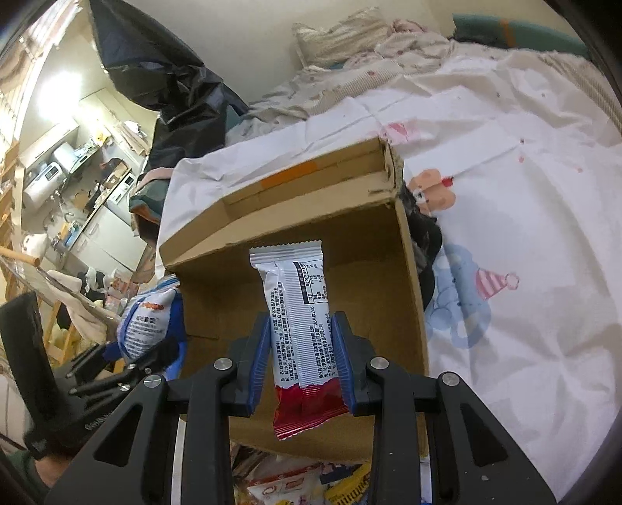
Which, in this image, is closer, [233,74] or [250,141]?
[250,141]

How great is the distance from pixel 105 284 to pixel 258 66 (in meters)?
2.27

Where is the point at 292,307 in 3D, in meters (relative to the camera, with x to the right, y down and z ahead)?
(-0.004, 0.025, 0.120)

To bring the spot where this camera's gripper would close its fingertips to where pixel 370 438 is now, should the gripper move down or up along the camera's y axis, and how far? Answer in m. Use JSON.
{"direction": "down", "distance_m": 0.105}

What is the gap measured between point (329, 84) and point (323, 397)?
3.095 feet

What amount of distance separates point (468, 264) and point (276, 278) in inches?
8.76

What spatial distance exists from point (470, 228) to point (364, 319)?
17.4cm

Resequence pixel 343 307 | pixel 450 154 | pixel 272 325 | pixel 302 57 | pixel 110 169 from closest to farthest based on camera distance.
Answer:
1. pixel 272 325
2. pixel 343 307
3. pixel 450 154
4. pixel 302 57
5. pixel 110 169

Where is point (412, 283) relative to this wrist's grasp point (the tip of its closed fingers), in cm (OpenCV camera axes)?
(6.8, -2.1, 0.8)

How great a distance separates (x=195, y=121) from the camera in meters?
0.65

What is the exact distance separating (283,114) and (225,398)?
0.94 metres

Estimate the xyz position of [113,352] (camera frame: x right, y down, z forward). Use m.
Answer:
(-0.181, 0.091, 0.165)

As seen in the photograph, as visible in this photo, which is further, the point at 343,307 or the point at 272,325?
the point at 343,307

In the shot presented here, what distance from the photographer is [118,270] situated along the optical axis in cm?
200.8

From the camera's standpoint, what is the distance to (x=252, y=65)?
1.13 m

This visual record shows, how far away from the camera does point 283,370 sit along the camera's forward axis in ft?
0.35

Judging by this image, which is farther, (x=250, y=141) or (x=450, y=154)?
(x=250, y=141)

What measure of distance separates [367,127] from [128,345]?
0.58 m

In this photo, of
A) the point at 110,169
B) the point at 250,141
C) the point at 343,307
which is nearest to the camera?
the point at 343,307

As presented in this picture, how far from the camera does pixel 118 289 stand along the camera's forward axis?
179.7 centimetres

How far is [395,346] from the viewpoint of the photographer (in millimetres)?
214

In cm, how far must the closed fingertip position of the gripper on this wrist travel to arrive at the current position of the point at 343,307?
13.5

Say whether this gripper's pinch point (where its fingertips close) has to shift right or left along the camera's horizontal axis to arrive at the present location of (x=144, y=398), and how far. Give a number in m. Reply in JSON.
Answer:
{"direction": "left", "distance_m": 0.051}

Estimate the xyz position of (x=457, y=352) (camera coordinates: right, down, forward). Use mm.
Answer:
(154, 92, 187)

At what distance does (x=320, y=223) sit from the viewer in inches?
7.44

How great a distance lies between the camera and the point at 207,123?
2.088ft

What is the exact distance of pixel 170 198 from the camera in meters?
0.54
